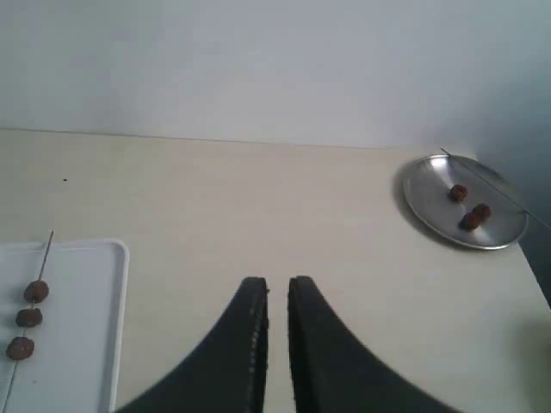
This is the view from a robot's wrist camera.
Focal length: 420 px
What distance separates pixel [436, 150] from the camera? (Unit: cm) About 80.7 centimeters
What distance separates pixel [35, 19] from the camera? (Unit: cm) About 58.4 centimeters
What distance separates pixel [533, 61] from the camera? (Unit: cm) About 65.9 centimeters
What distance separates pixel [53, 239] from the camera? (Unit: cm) About 59.7 centimeters
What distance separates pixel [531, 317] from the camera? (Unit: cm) About 60.3 centimeters
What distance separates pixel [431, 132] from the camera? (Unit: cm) About 76.8 centimeters
